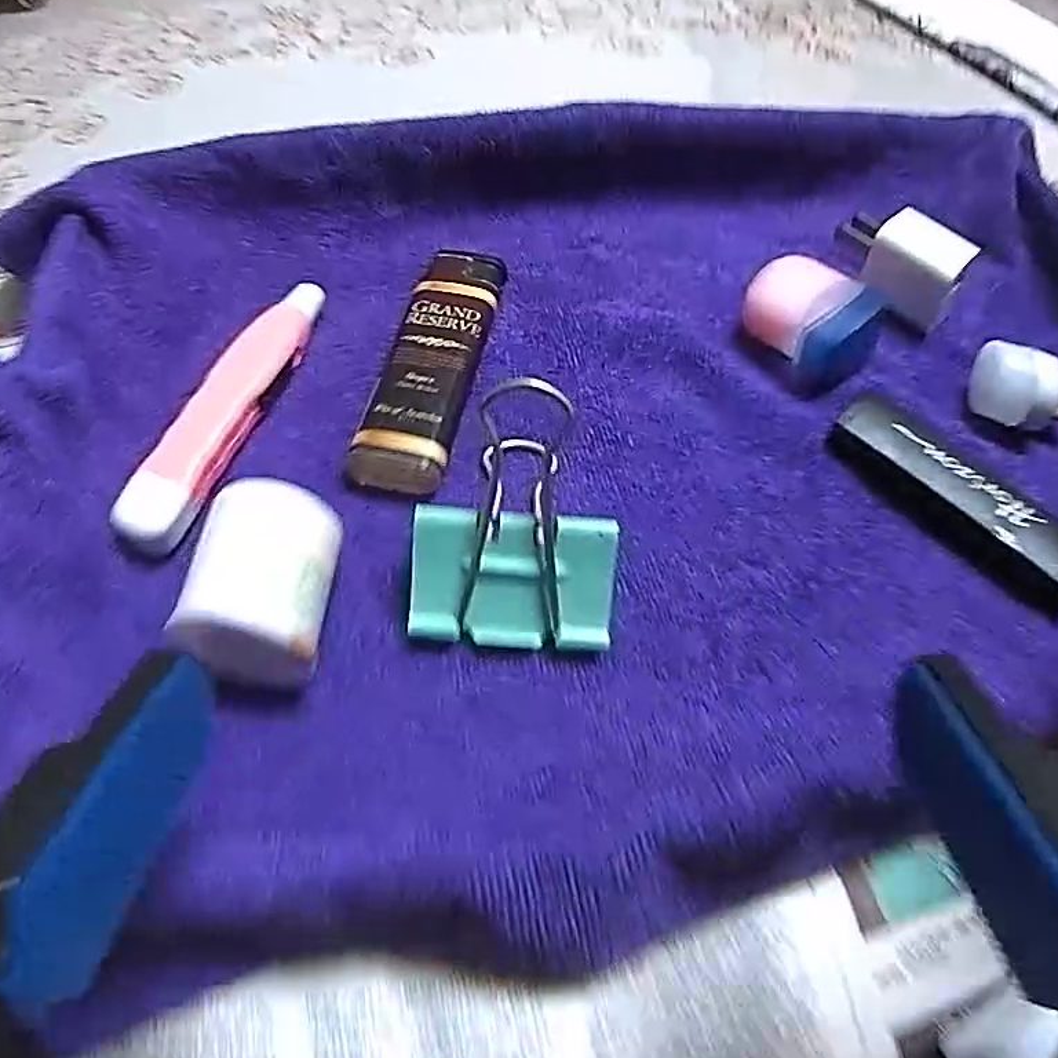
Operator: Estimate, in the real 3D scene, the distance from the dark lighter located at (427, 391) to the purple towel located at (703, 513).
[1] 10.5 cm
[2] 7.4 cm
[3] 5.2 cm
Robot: [2]
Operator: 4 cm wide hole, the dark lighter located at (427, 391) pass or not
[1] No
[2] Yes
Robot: [2]
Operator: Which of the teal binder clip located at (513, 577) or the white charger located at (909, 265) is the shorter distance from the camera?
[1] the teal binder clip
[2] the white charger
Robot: [1]
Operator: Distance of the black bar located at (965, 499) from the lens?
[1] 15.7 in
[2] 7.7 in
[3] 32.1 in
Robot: [2]
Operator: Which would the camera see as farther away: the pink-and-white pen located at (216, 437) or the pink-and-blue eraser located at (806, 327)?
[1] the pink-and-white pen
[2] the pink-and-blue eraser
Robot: [2]
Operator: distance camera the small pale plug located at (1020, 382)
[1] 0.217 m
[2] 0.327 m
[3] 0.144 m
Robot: [1]
